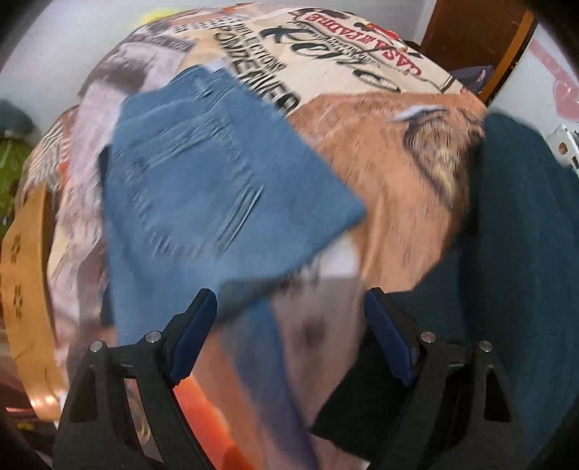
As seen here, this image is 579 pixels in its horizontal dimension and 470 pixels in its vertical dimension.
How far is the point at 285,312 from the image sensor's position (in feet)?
0.442

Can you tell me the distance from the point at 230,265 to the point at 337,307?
0.254ft

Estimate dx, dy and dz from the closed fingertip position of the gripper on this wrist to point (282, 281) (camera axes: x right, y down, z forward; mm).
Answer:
(-5, -4, 10)

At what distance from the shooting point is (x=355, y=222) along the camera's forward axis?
0.138 metres

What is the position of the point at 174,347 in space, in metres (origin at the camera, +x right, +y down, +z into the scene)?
(-0.040, 0.040, 0.063)

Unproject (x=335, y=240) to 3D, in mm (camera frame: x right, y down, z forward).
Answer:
(29, 5, 140)

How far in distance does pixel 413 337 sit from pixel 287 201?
11.6 centimetres

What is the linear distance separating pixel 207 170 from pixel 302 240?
10.2 cm

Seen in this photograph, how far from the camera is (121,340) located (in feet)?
0.443

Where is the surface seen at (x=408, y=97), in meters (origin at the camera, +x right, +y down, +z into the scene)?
(0.140, -0.161, 0.200)

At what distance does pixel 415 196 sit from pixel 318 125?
0.345 ft

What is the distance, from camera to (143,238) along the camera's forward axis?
0.160 meters

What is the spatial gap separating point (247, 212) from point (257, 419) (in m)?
0.155

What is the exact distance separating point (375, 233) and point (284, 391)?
11.9cm

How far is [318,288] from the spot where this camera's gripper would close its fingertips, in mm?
18

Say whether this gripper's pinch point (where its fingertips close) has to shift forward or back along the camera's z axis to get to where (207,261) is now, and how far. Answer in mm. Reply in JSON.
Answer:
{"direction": "forward", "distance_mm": 22}

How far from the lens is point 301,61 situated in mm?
245

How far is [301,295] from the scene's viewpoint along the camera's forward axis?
5.31 inches

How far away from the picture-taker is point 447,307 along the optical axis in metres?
0.107

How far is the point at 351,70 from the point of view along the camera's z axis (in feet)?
0.713

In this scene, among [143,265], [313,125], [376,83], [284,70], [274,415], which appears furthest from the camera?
[284,70]

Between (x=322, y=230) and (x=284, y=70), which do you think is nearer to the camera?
(x=322, y=230)

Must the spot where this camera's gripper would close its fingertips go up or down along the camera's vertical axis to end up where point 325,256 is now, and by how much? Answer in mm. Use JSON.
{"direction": "up", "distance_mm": 21}

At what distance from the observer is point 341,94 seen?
196 millimetres

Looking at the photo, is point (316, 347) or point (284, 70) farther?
point (284, 70)

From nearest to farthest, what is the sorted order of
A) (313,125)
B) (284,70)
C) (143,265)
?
1. (143,265)
2. (313,125)
3. (284,70)
